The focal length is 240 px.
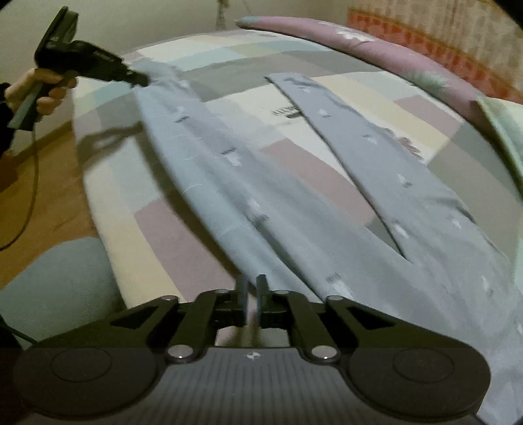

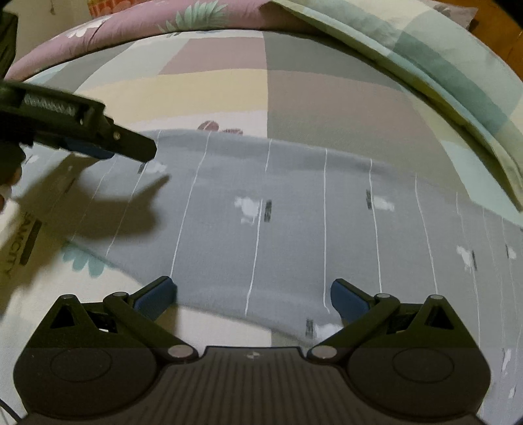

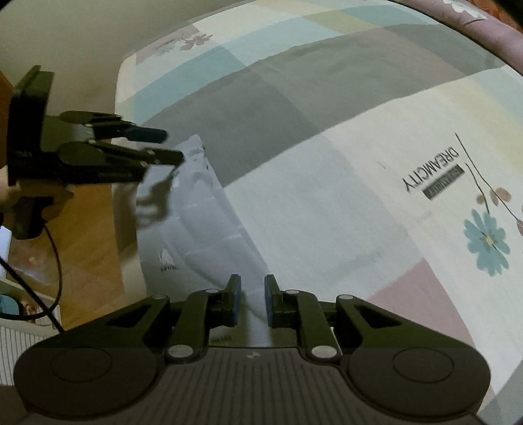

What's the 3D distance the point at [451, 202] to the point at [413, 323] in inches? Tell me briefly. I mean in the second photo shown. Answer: Somewhere around 7.6 inches.
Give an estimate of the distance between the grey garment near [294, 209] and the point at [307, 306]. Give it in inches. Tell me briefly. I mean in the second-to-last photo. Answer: About 2.7 inches apart.
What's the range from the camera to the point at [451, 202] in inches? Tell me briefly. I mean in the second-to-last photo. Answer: Looks like 7.1 inches.
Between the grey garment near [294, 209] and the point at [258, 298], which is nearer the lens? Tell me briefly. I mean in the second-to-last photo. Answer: The point at [258, 298] is the nearer one.
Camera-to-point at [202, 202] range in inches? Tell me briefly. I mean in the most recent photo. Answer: The point at [202, 202] sits about 10.0 inches away.
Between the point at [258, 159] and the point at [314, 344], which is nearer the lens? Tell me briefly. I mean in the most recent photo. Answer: The point at [314, 344].
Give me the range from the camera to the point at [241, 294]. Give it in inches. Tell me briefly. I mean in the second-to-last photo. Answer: Looks like 5.4 inches.
